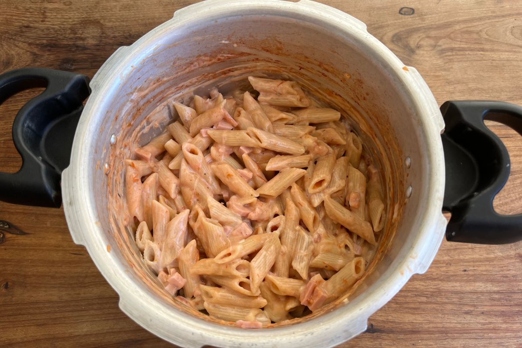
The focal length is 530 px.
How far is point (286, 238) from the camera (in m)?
0.379
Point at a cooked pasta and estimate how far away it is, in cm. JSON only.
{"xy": [255, 204], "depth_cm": 38.9}
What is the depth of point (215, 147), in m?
0.407
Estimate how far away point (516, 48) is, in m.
0.465
